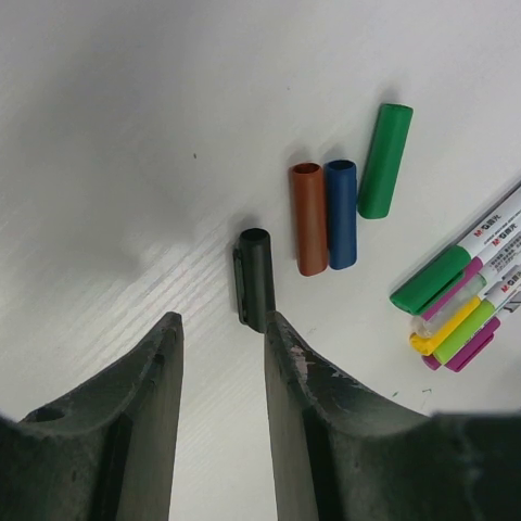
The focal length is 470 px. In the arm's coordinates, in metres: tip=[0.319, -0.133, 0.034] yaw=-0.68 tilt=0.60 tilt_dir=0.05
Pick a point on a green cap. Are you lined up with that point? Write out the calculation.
Green cap: at (395, 114)
Where the gripper would land if lowered vertically: (191, 284)
Gap right in the picture ~ 0.075 m
Gap up in the picture ~ 0.055 m
Picture right, in the arm's axes = (cos(yaw), sin(yaw)) = (cos(-0.68), sin(-0.68)) = (0.778, -0.629)
Picture up, in the arm's axes = (-sin(yaw), cos(yaw)) = (0.629, 0.778)
Move = gap right * picture right + gap up * picture up = 0.075 * (0.778, -0.629) + 0.055 * (0.629, 0.778) = (0.093, -0.004) m
New position = tip + move = (0.319, -0.133) + (0.093, -0.004) = (0.412, -0.137) m
Distance to move = sqrt(0.093**2 + (-0.004)**2) = 0.093 m
Lined up (within 0.02 m)? 0.093 >= 0.02, so no
